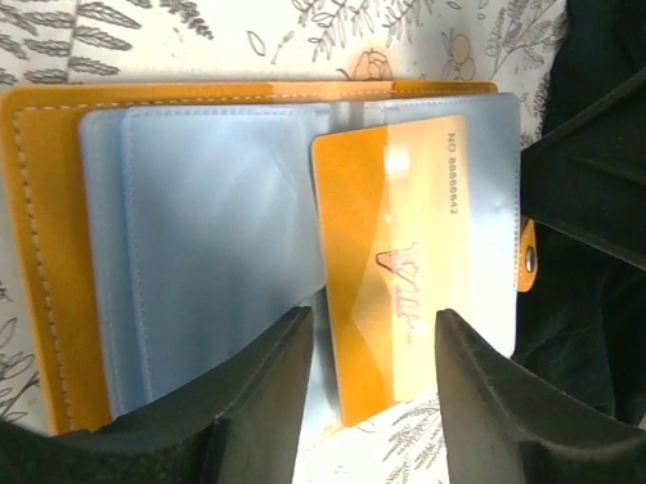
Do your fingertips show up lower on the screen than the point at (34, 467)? no
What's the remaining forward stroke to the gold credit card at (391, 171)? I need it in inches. 1.2
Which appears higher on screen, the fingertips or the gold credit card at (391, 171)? the gold credit card at (391, 171)
